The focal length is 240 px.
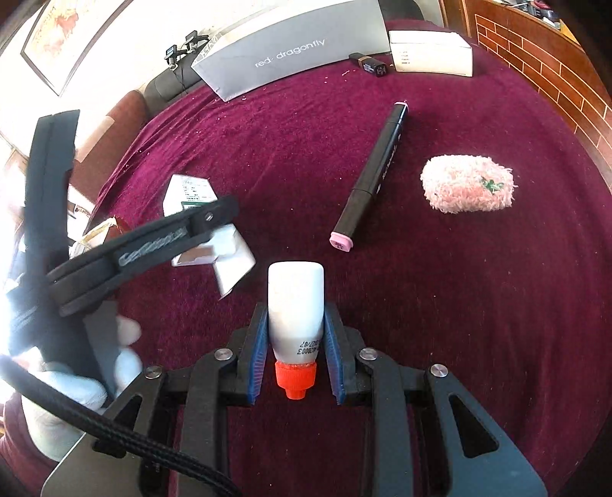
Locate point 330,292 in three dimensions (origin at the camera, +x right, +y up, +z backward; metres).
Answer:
(0.021, -0.023, -0.132)

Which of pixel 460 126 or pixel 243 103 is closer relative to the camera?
pixel 460 126

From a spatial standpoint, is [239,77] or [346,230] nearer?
[346,230]

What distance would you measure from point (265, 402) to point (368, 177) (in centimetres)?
15.0

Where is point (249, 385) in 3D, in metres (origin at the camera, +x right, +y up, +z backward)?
(-0.014, -0.043, -0.066)

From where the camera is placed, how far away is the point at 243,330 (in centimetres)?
9.4

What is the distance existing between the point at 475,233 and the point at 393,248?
5.4cm

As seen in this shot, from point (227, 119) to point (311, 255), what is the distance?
0.859ft

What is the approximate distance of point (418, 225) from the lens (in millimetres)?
126

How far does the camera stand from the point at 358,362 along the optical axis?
0.243 ft

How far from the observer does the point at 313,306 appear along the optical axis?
0.104m

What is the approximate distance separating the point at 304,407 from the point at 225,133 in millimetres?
307

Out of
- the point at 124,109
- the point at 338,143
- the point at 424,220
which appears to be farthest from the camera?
the point at 124,109

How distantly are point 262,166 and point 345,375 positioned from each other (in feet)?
0.613

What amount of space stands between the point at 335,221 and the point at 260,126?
0.555 ft

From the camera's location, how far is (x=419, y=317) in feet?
0.346

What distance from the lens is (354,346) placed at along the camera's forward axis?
8.4 cm

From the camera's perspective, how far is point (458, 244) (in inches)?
4.35

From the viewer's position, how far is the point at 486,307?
3.54 inches

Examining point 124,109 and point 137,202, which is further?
point 124,109

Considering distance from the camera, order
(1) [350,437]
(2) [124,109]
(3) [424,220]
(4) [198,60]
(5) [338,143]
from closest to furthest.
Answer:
1. (1) [350,437]
2. (3) [424,220]
3. (5) [338,143]
4. (4) [198,60]
5. (2) [124,109]

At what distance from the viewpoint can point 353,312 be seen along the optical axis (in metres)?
0.122

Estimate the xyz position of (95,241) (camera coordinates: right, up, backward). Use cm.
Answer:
(-31.7, 1.6, -27.7)
